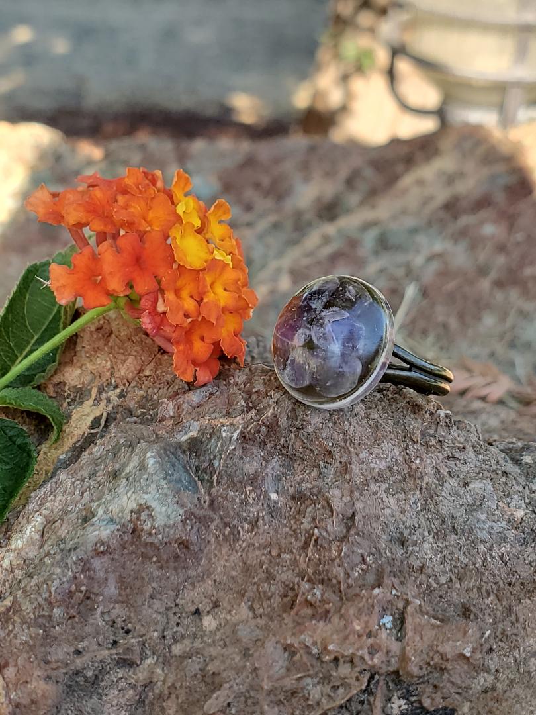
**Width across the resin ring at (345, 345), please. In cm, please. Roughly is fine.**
approximately 2 centimeters

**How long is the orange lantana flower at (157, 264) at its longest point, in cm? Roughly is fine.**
approximately 3 centimeters

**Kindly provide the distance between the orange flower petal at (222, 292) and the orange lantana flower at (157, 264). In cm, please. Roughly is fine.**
approximately 1 centimeter

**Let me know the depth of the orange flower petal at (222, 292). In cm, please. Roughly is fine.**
approximately 15 centimeters

